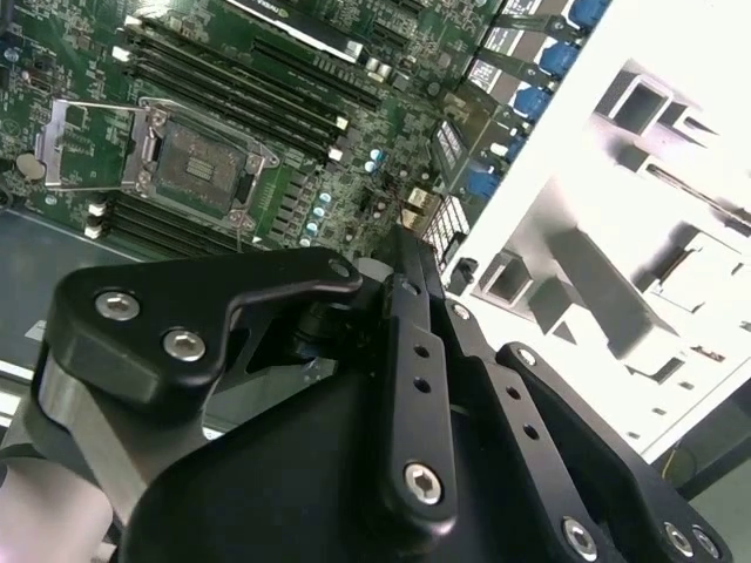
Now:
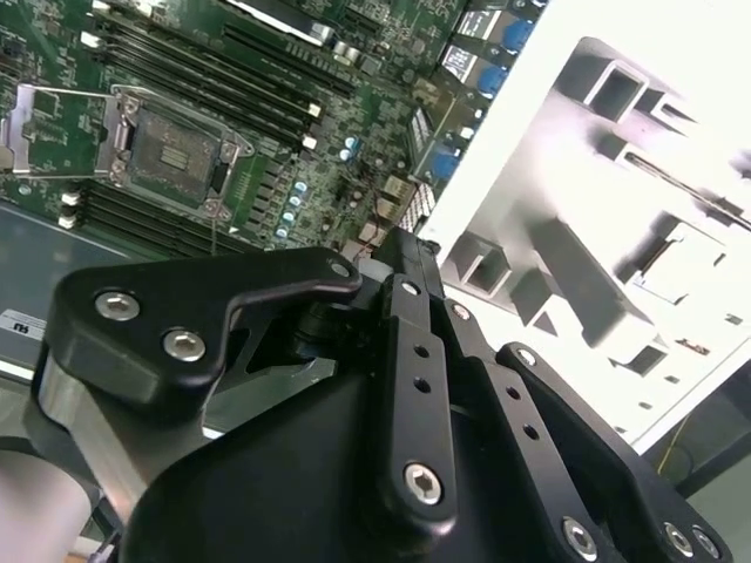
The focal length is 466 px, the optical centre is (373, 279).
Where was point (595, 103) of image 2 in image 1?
[619, 117]
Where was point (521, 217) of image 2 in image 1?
[540, 227]
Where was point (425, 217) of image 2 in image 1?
[460, 234]
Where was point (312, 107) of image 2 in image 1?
[339, 120]
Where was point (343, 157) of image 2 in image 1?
[367, 169]
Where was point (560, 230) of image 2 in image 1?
[580, 240]
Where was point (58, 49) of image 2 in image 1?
[87, 63]
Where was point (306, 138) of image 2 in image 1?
[332, 151]
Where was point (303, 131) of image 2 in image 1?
[329, 144]
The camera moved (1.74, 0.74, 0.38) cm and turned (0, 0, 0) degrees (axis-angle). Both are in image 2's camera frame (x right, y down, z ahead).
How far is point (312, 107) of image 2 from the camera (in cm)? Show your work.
Match in image 1: (339, 120)
Lens distortion: small
With the camera's turn undone = (339, 120) rotated by (0, 0, 0) degrees = (339, 120)
Parallax in x = 339 − 312 = 27 px
Pixels from centre = 339 − 373 = -34 px
Depth = (focal length × move right − pixels from centre × move ahead) ÷ parallax = (466 × 1.74 − (-34) × 0.38) ÷ 27 = (810.84 − (-12.92)) ÷ 27 = 823.76 ÷ 27 = 30.5 cm
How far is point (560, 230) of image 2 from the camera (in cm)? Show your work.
Match in image 1: (580, 240)
Lens distortion: small
With the camera's turn undone = (580, 240) rotated by (0, 0, 0) degrees = (580, 240)
Parallax in x = 580 − 560 = 20 px
Pixels from centre = 580 − 373 = 207 px
Depth = (focal length × move right − pixels from centre × move ahead) ÷ parallax = (466 × 1.74 − 207 × 0.38) ÷ 20 = (810.84 − 78.66) ÷ 20 = 732.18 ÷ 20 = 36.6 cm
